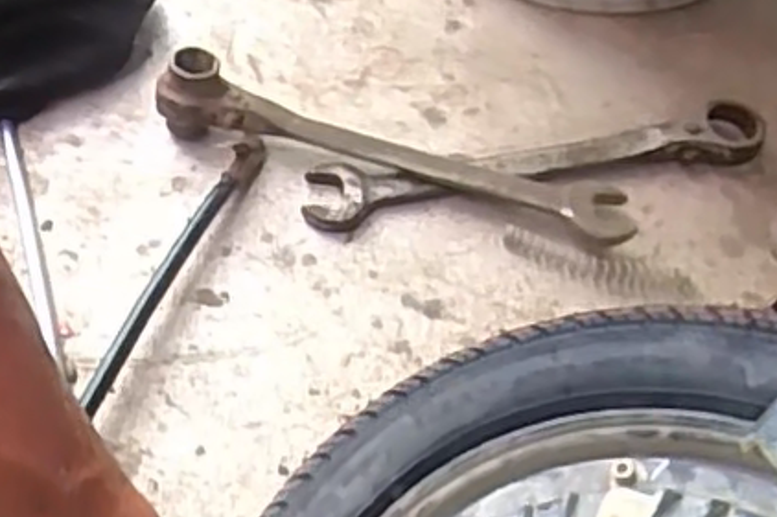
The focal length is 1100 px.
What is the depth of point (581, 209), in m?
0.615
